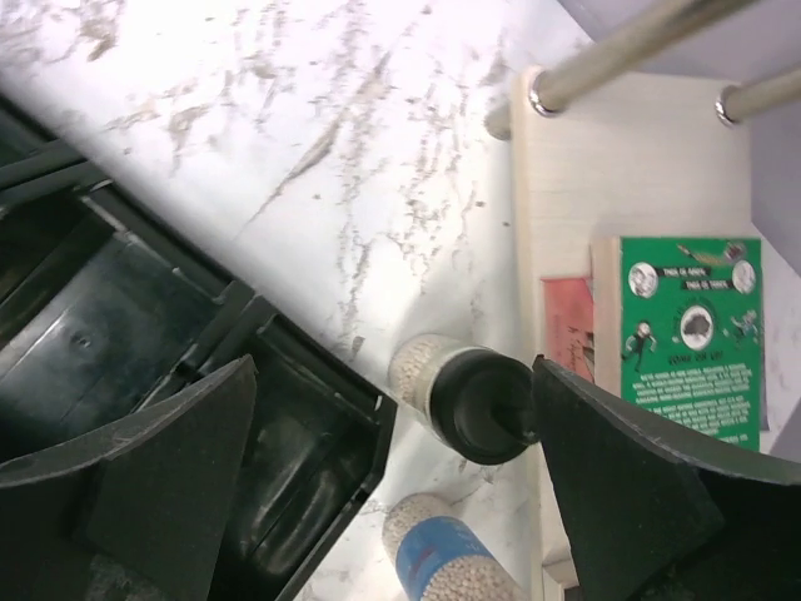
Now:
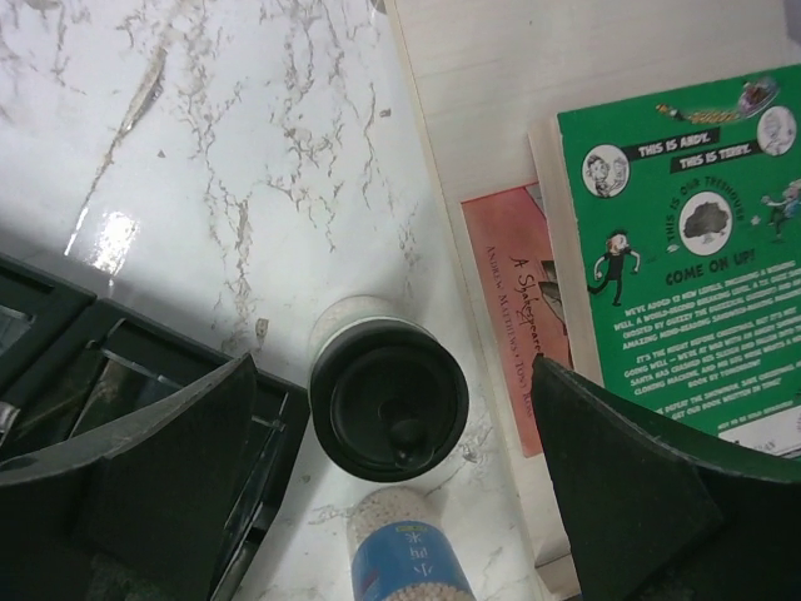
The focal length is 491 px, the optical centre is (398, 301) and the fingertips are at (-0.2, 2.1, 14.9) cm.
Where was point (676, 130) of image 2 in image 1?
[686, 263]
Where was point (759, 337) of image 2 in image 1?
[719, 412]
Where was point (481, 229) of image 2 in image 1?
[552, 301]
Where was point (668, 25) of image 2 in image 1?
[684, 194]
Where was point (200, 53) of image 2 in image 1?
[362, 132]
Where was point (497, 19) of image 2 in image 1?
[584, 166]
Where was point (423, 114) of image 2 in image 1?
[529, 216]
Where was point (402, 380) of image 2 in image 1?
[506, 393]
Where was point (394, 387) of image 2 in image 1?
[499, 397]
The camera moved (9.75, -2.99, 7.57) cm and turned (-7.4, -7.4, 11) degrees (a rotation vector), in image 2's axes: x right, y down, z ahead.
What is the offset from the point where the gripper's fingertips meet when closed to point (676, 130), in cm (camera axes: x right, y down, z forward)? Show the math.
In image 1: (686, 263)
Lens distortion: small
With the camera's turn undone = (686, 263) rotated by (7.4, 7.4, -11) degrees = (767, 124)
Shift in x = 767 - 676 = 91 px
Pixels from centre = 767 - 398 = 369 px
Depth = (focal length × move right - pixels from centre × move ahead) / shift = (491 × 9.75 - 369 × 7.57) / 91 = (4787.25 - 2793.33) / 91 = 1993.92 / 91 = 21.9 cm
Right of the camera ≈ 12.5 cm
Down from the camera ≈ -7.8 cm
Offset = (right, down, depth) - fingertips = (12.5, -7.8, 21.9) - (-0.2, 2.1, 14.9) = (12.7, -9.9, 7.0) cm
Between the fingers? no
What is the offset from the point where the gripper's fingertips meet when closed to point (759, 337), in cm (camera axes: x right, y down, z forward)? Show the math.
In image 1: (719, 412)
Lens distortion: small
With the camera's turn undone = (719, 412) rotated by (7.4, 7.4, -11) degrees = (824, 280)
Shift in x = 824 - 759 = 65 px
Pixels from centre = 824 - 398 = 426 px
Depth = (focal length × move right - pixels from centre × move ahead) / shift = (491 × 9.75 - 426 × 7.57) / 65 = (4787.25 - 3224.82) / 65 = 1562.43 / 65 = 24.0 cm
Right of the camera ≈ 17.9 cm
Down from the camera ≈ 1.8 cm
Offset = (right, down, depth) - fingertips = (17.9, 1.8, 24.0) - (-0.2, 2.1, 14.9) = (18.1, -0.3, 9.1) cm
Between the fingers? no
